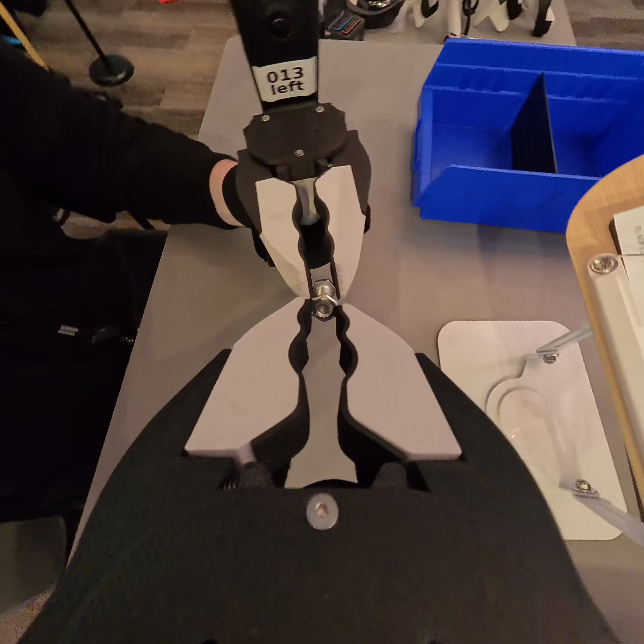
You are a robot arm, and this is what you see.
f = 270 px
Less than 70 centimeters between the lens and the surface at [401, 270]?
Yes
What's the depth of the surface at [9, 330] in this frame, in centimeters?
24.2 centimeters
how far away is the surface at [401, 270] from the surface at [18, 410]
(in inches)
17.1 inches
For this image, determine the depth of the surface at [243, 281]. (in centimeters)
36.1 centimeters
